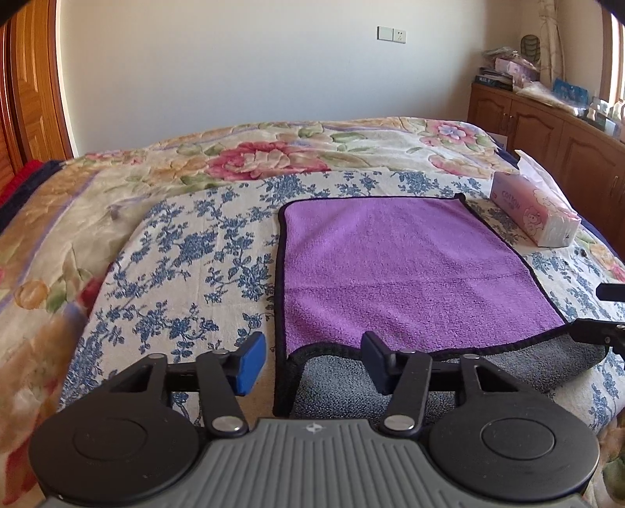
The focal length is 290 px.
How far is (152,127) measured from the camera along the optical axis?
4.197ft

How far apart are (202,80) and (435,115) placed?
135.0cm

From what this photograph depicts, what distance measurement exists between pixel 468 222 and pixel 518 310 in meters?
0.163

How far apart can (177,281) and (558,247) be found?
50.1 centimetres

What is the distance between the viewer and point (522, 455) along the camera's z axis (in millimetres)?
40

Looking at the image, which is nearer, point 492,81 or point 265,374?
point 265,374

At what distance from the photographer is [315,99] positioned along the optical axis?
1365 millimetres

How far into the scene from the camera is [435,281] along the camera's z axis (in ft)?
0.853

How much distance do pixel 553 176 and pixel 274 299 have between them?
141.4 centimetres

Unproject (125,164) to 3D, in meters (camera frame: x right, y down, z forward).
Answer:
(-0.496, -0.277, 0.603)

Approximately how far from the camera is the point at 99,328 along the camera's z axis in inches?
8.36

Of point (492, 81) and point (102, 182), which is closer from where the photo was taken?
point (102, 182)

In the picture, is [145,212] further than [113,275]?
Yes

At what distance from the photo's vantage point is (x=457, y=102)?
4.691 ft

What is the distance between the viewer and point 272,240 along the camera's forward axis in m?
0.322

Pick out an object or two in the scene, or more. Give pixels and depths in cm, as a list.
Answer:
- blue-flowered cloth [188,266]: 28.5 cm
- floral quilt [274,156]: 60.7 cm
- pink tissue box [535,215]: 31.9 cm
- purple towel [406,274]: 26.8 cm

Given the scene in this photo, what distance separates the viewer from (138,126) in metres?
1.249

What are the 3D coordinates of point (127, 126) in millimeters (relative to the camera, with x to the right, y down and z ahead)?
(-1054, -812, 1231)
